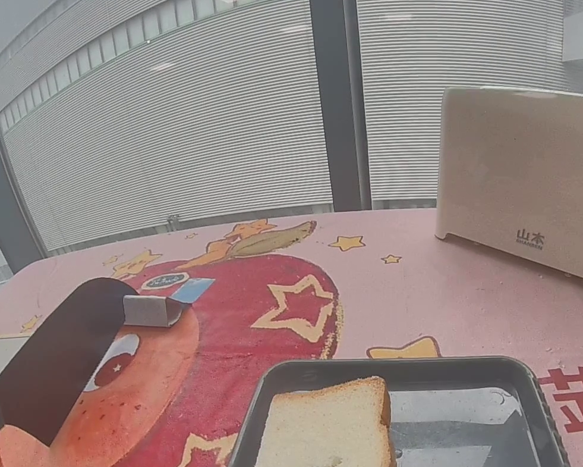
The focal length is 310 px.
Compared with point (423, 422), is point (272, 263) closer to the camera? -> no
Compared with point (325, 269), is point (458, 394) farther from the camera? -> no
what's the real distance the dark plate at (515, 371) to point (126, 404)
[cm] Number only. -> 26
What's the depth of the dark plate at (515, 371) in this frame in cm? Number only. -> 13
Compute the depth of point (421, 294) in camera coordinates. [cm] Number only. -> 23
